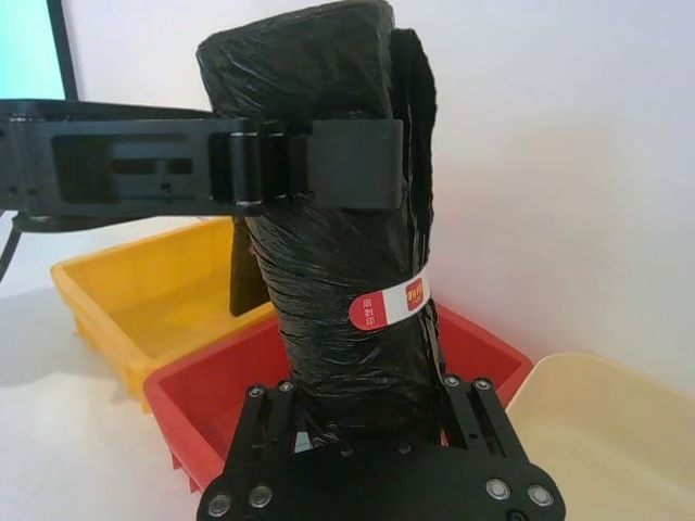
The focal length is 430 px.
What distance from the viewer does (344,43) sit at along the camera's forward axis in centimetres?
8.8

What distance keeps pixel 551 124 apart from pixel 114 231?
0.54 metres

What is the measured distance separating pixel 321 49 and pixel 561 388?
0.35 metres

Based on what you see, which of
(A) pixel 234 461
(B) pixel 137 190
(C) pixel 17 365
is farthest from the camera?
(C) pixel 17 365

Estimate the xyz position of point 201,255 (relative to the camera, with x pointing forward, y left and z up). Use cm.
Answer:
(48.2, 16.7, 0.5)

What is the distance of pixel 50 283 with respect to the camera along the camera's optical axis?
46.6cm

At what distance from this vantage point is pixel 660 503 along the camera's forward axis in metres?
0.32

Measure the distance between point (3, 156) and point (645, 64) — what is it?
332mm

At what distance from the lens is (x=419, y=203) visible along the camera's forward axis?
11.4cm

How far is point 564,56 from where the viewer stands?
29.4 cm

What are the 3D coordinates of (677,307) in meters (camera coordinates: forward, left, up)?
(0.305, -0.236, -0.034)

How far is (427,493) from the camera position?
0.10 m

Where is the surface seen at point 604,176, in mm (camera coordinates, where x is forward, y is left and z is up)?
(304, -183, 60)

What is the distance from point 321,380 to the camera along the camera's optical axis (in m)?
0.13

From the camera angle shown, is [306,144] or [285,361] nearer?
[306,144]

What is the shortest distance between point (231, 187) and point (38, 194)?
1.43 inches

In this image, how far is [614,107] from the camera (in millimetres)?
286

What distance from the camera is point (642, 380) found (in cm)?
32.5

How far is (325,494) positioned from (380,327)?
4.4 centimetres

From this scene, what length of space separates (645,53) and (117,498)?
1.471 feet

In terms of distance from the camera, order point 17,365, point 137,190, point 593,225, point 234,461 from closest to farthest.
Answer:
point 137,190 < point 234,461 < point 593,225 < point 17,365

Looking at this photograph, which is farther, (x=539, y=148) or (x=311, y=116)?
(x=539, y=148)

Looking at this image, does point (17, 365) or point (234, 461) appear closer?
point (234, 461)
